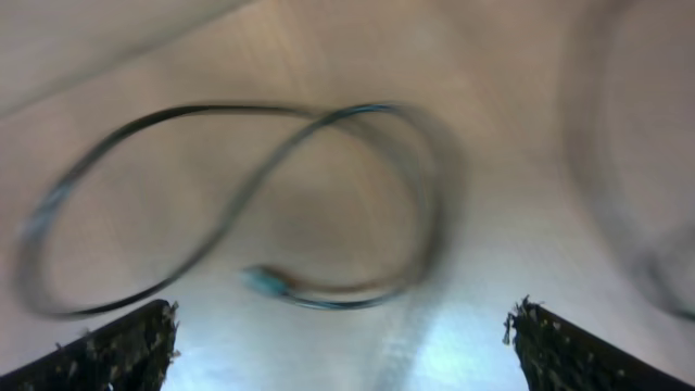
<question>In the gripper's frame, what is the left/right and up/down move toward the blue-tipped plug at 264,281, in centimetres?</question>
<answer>5.8 centimetres to the left, then 9.0 centimetres down</answer>
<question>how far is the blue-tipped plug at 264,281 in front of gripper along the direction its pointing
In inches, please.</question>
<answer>About 4.9 inches</answer>
